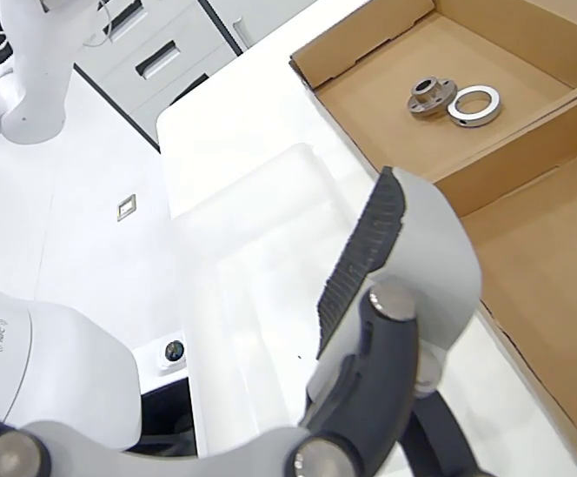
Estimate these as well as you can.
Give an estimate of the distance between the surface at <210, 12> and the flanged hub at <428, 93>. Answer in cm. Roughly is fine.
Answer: 70 cm or so.
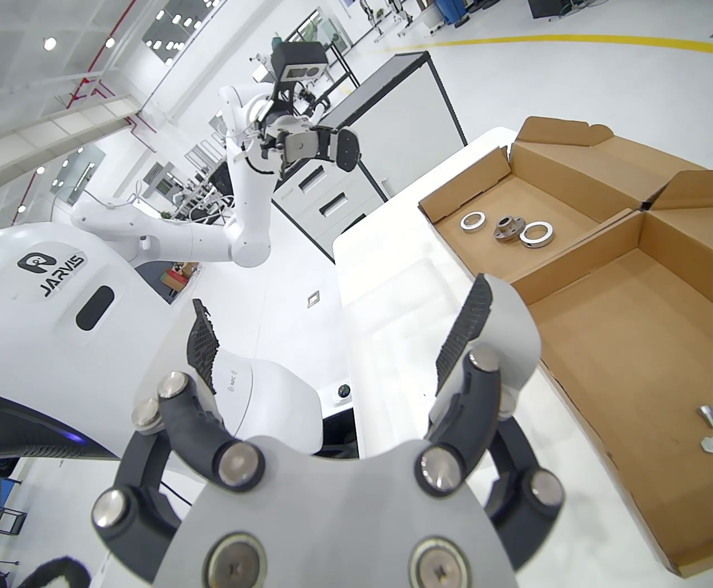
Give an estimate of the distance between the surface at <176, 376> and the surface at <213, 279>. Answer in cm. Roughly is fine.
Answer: 512 cm or so.
